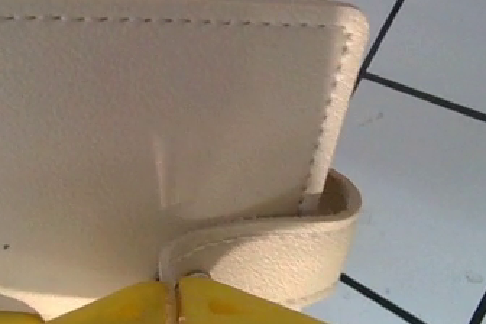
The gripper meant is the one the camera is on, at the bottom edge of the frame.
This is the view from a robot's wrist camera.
- Which way should the end effector shift to line up with the card holder at (91, 109), left or right? Reply in plain English.
- I'm going with left.
